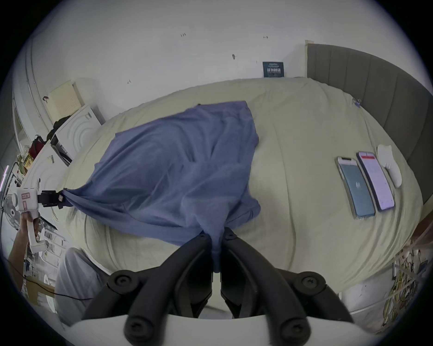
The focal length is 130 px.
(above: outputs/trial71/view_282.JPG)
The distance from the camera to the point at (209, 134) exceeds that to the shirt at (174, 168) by 4.3 centimetres.
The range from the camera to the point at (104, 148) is 50.7 centimetres.
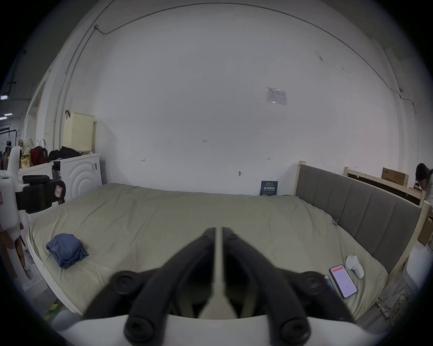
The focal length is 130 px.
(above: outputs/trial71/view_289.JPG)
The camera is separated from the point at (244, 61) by 101.2 centimetres.
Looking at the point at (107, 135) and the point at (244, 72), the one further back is the point at (107, 135).
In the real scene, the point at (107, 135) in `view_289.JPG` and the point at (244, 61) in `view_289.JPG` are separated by 175.2 centimetres, point to point.
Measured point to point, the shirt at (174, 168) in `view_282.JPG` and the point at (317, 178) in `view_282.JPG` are 28.5 centimetres apart.
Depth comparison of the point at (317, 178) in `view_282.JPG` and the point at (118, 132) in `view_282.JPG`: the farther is the point at (118, 132) in `view_282.JPG`.
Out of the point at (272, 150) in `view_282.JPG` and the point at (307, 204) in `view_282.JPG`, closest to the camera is the point at (307, 204) in `view_282.JPG`.
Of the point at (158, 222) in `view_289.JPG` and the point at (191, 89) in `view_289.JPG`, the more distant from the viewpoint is the point at (191, 89) in `view_289.JPG`.
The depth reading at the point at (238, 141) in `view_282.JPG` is 28.0 centimetres.
